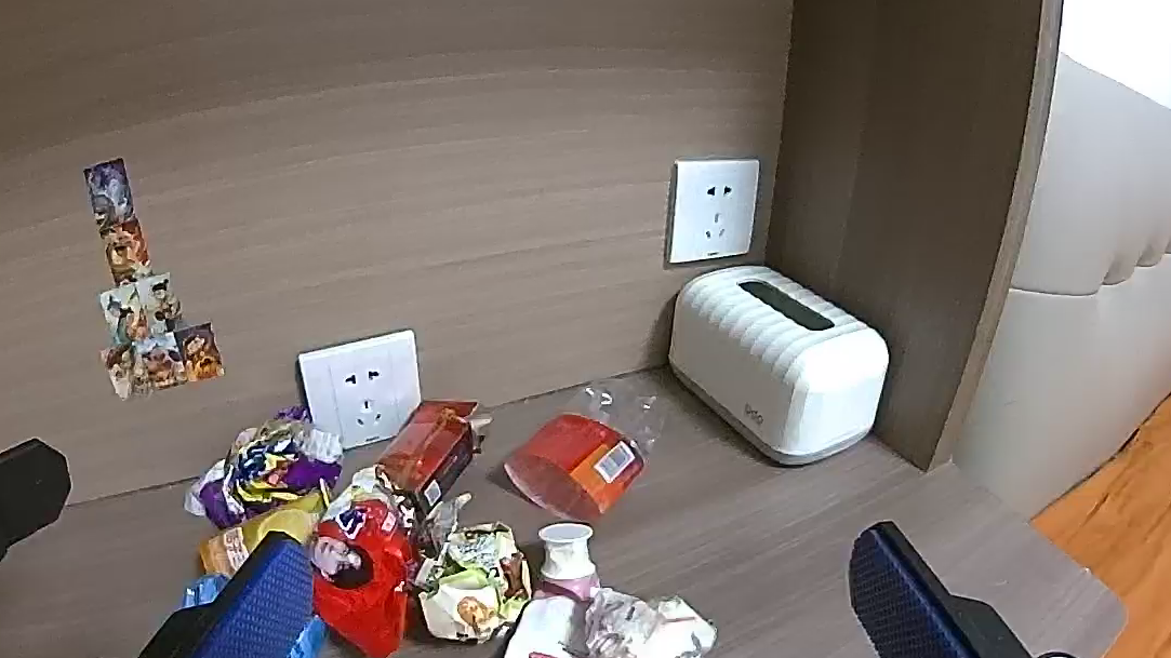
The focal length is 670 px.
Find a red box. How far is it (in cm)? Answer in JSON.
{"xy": [430, 452], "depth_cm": 42.2}
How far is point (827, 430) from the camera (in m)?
0.458
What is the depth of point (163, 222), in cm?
34.8
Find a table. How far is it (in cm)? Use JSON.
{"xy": [798, 511], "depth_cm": 43.2}
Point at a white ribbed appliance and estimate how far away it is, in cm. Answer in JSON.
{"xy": [776, 364], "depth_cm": 45.0}
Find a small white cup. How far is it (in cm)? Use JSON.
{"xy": [566, 554], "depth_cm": 35.5}
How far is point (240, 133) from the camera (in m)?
0.347
